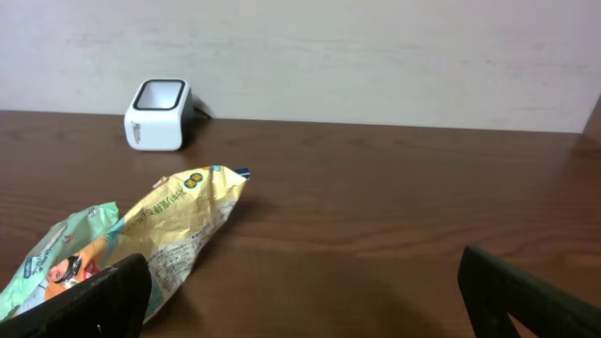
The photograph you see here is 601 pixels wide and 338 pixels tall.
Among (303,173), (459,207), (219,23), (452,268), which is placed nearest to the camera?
(452,268)

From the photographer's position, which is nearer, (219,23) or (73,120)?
(219,23)

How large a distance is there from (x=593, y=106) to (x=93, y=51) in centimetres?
94.3

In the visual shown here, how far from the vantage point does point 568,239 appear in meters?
0.34

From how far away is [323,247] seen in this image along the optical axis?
12.74 inches

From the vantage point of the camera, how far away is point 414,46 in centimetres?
53.3

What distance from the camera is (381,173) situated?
0.45 m

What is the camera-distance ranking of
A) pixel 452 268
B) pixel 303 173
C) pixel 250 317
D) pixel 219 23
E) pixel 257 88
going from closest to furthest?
pixel 250 317, pixel 452 268, pixel 303 173, pixel 219 23, pixel 257 88

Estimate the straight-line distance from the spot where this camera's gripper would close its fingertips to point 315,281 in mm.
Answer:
206

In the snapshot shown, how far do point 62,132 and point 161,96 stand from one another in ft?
0.71

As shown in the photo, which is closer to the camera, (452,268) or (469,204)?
(452,268)

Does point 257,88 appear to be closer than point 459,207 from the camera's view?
No

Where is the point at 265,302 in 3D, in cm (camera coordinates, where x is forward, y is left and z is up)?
(26.7, 2.9, -11.9)

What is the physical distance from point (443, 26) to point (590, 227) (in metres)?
0.36

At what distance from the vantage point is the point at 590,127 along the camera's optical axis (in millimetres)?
581

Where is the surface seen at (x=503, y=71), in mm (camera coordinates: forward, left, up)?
(547, -374, 174)

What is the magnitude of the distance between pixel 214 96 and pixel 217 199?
0.36 metres

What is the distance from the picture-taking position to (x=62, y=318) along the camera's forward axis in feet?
0.20

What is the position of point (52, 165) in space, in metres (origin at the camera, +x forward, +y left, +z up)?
(0.450, 0.366, 0.003)

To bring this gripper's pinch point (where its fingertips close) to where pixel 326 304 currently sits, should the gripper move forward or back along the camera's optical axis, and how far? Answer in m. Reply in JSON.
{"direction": "forward", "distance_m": 0.172}

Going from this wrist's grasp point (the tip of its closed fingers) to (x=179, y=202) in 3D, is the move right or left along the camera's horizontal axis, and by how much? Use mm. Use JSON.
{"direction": "left", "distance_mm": 102}

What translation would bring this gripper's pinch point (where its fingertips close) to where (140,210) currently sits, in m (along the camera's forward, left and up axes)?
(0.149, 0.127, 0.000)

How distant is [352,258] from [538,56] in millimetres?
517

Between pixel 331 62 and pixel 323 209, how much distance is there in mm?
302

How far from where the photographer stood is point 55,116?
0.61 meters

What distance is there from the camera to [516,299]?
2.77 inches

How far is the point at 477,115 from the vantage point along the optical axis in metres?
0.59
